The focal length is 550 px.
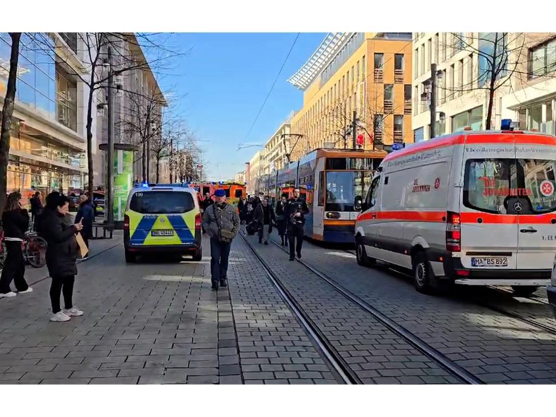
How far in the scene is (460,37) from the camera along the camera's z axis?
17.2 metres

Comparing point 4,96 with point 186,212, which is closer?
point 186,212

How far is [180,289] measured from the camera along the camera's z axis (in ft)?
31.6

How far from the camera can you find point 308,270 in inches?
478

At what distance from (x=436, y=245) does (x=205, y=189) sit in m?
34.0

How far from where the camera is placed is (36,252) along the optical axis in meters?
12.8

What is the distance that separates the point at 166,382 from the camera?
4743 mm

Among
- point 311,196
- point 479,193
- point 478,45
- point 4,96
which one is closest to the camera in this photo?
point 479,193

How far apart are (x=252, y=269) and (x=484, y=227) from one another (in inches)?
227

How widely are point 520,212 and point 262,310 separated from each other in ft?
13.4

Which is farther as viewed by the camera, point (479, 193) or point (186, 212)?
point (186, 212)

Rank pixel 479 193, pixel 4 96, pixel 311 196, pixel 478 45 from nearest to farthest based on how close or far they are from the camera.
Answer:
1. pixel 479 193
2. pixel 311 196
3. pixel 4 96
4. pixel 478 45

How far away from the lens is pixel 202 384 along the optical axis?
4.70 m

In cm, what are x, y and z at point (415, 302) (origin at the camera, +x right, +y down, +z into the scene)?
(213, 145, 858)

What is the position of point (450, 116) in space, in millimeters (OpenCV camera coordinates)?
(11571, -6155, 37120)

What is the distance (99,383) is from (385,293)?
5737 mm

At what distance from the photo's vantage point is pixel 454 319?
24.2ft

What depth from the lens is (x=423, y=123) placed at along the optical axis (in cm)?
4167

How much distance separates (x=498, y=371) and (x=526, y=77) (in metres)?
25.4

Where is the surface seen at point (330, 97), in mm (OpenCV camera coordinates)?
(6666, -14006, 69902)

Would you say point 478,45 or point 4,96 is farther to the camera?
point 478,45

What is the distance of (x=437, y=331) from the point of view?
21.9 ft

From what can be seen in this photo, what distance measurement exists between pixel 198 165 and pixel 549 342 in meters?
75.0
